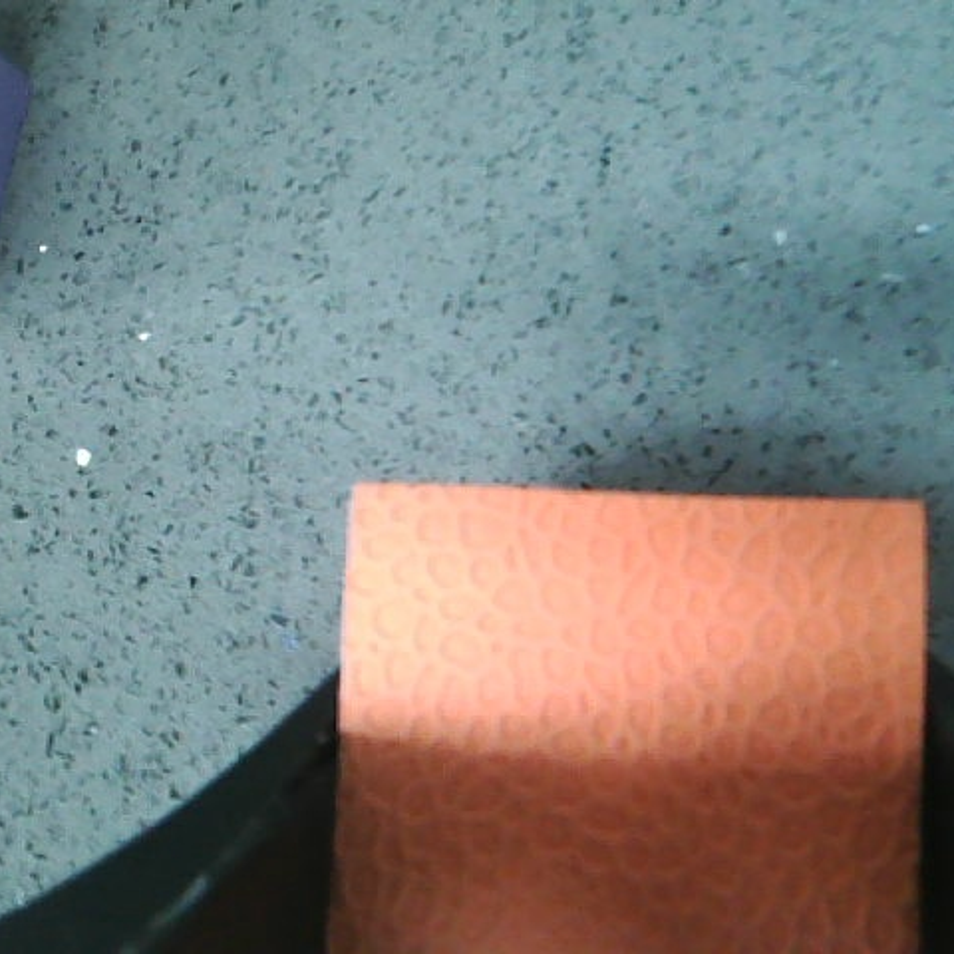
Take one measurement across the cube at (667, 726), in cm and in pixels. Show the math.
Physical size: about 5.4 cm
Endpoints: (338, 717), (922, 733)
Size in the image = sqrt((922 - 338)^2 + (733 - 717)^2) = 584 px
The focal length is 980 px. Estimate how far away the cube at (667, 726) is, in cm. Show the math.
Depth = focal length * physical size / size in the image = 980 * 5.4 / 584 = 9.1 cm
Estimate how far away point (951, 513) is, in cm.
18.1
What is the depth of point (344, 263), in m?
0.204
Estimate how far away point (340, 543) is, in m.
0.192
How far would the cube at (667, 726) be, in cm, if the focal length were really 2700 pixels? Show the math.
Depth = focal length * physical size / size in the image = 2700 * 5.4 / 584 = 25.0 cm
